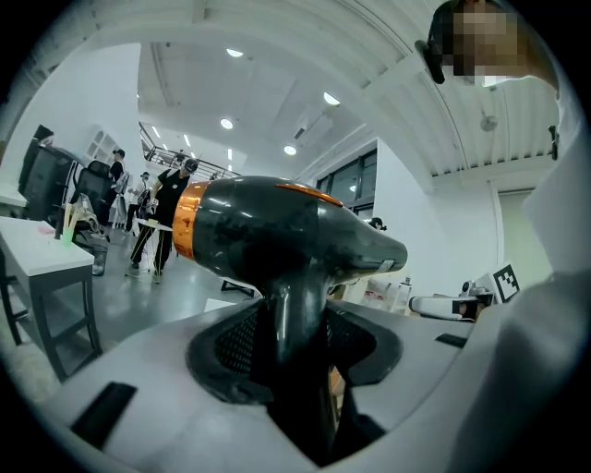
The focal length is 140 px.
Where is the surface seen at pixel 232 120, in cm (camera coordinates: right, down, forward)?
(-257.8, -481.8, 473.1)

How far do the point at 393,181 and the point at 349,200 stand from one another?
1.841m

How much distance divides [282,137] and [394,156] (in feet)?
15.598

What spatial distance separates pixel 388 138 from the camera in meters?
1.256

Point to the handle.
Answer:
(293, 332)

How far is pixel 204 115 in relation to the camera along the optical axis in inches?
167.52

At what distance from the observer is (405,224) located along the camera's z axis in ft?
6.989

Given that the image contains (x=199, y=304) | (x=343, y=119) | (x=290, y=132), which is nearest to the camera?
(x=199, y=304)

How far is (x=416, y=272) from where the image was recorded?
1738 mm

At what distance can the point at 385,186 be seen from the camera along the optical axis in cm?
272.4

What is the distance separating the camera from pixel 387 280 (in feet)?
6.174

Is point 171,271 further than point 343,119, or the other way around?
point 343,119

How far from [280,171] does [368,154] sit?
4.611 meters

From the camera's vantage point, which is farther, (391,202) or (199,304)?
(391,202)

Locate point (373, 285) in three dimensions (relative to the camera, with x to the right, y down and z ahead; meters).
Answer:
(1.333, 0.880, 2.009)

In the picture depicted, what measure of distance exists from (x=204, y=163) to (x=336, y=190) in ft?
20.052

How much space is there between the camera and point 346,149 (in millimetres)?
4334

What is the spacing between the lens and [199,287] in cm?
163.0
